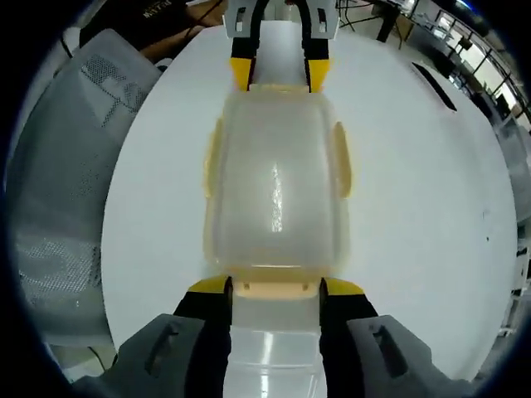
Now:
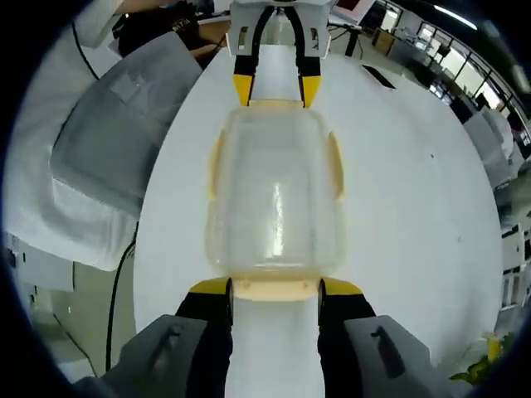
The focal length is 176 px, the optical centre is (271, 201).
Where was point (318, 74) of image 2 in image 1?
moved
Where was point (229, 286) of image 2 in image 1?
on the gripper
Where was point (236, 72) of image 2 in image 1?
moved
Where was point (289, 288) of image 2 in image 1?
moved
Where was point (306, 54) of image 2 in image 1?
moved
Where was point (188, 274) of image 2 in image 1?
out of view
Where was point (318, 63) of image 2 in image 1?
moved
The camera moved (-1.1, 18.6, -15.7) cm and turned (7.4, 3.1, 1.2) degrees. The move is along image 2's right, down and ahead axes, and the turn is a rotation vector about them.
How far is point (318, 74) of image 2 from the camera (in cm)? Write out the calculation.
Same point in image 1: it moved, so can't triangulate
Depth by eye ≈ 14.0 cm
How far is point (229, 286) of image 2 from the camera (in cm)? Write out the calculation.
Same point in image 1: it moves with the camera, so can't triangulate
Depth by eye ≈ 9.5 cm
